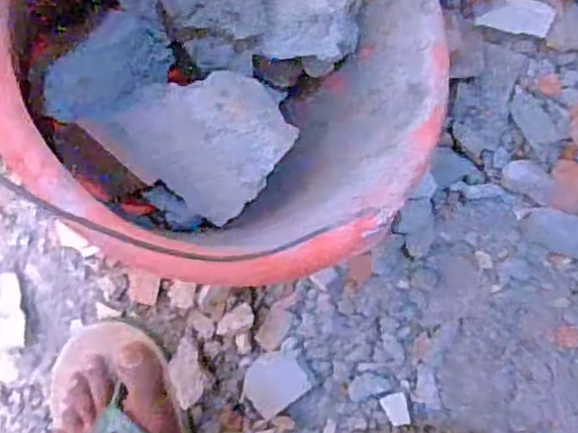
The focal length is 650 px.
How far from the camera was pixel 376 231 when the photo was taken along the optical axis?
312 millimetres

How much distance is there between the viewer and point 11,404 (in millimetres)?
602

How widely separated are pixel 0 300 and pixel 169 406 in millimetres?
178

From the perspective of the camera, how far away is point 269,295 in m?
0.532

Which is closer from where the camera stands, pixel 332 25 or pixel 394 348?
pixel 332 25

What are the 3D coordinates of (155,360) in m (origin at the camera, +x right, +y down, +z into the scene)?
(-0.106, 0.114, 0.542)

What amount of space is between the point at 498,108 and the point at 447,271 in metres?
0.131

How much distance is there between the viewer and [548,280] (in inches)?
19.00

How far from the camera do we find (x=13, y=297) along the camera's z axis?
581 millimetres

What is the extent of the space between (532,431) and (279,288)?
22.7cm

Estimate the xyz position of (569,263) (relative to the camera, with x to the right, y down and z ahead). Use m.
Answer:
(0.211, 0.034, 0.478)

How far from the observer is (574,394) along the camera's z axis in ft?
1.636

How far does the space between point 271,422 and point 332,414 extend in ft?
0.168

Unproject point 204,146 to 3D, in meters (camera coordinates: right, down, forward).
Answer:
(-0.043, -0.037, 0.335)

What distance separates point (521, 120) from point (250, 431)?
331mm

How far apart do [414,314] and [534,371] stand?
10.1cm

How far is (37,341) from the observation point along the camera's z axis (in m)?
0.585

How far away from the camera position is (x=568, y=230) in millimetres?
472

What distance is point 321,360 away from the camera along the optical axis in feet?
1.770
